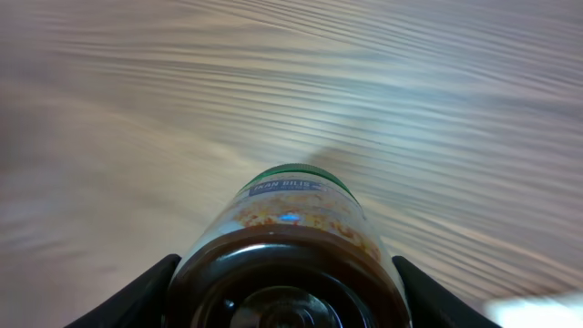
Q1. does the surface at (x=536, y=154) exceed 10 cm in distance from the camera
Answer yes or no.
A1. yes

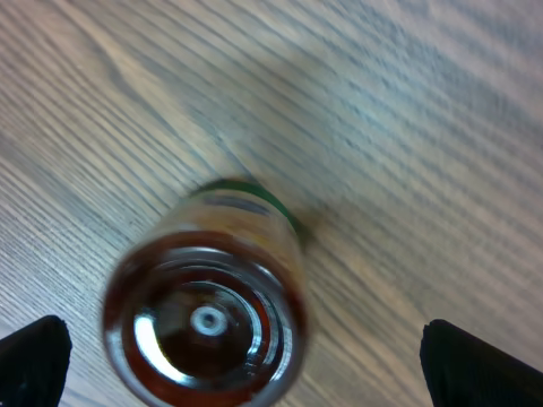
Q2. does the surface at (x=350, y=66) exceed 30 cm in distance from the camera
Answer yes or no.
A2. no

